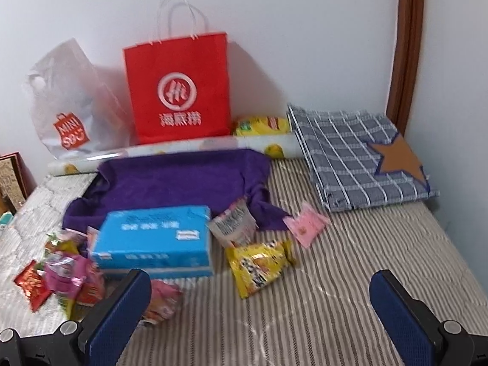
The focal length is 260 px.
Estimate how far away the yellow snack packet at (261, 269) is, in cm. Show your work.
True size ≈ 5.5 cm
Opposite edges: (257, 243), (264, 287)
Size in the image = √((264 − 257)² + (287 − 243)²) = 45 px
Distance from the camera = focal length × true size / size in the image = 260 × 5.5 / 45 = 31.8 cm
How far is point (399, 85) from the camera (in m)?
0.604
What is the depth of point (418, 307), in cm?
7.4
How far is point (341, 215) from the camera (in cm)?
42.7
